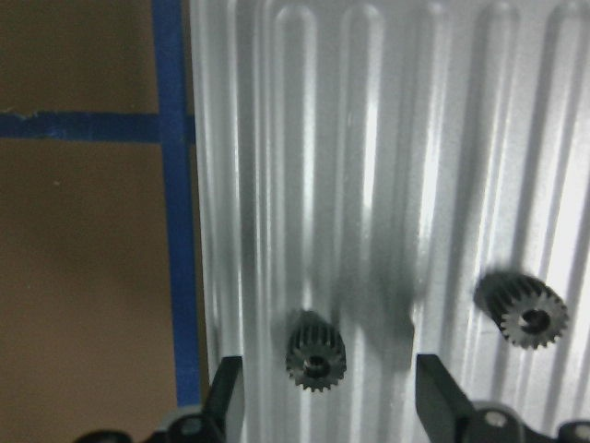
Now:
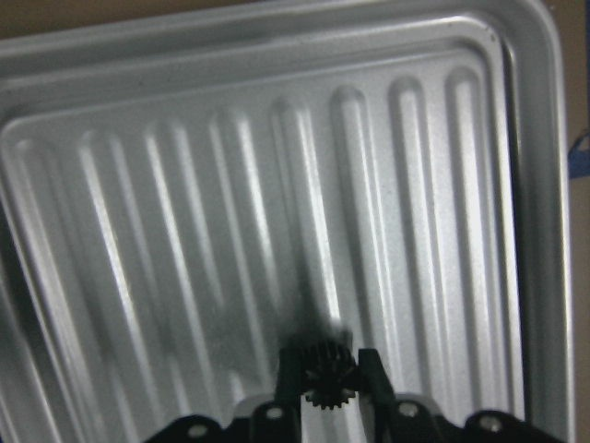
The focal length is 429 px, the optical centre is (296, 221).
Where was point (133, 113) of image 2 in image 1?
out of view
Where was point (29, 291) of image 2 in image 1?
[253, 159]
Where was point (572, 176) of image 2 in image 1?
out of view
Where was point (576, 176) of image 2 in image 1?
out of view
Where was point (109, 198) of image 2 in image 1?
[351, 82]
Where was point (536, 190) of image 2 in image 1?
out of view
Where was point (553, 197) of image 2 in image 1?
out of view
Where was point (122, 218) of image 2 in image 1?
[358, 105]
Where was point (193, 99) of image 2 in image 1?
out of view
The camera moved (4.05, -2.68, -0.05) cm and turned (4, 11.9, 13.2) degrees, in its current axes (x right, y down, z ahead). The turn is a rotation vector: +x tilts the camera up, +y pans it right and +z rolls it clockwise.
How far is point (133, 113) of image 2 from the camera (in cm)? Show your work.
Match in image 1: out of view, so can't triangulate
Estimated depth ≈ 13.6 cm
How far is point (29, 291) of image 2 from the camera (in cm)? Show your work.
Match in image 1: (253, 159)
Lens distortion: small
With the camera's turn undone = (253, 159) rotated by (-4, -11.9, -13.2) degrees = (151, 209)
Shift in x = 151 - 29 = 122 px
Pixels from centre = 151 - 296 = -145 px
Depth = (focal length × move right - pixels from centre × move ahead) / shift = (429 × 4.05 - (-145) × (-0.05)) / 122 = (1737.45 - 7.25) / 122 = 1730.2 / 122 = 14.2 cm
